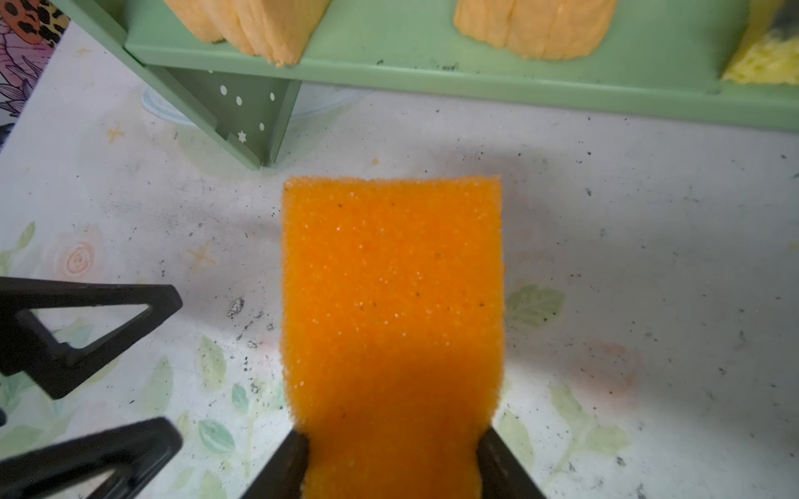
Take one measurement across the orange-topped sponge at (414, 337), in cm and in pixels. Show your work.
True span ≈ 6.8 cm
Edges: (281, 337), (504, 337)
Apparent span = 504 - 281 = 223 px
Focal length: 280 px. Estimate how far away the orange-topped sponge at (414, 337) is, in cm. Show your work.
Depth = focal length * true span / apparent span = 280 * 6.8 / 223 = 8.5 cm
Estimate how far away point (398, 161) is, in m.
0.245
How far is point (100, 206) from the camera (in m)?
0.288
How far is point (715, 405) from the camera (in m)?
0.177
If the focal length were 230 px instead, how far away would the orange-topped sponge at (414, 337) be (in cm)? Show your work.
Depth = focal length * true span / apparent span = 230 * 6.8 / 223 = 7.0 cm
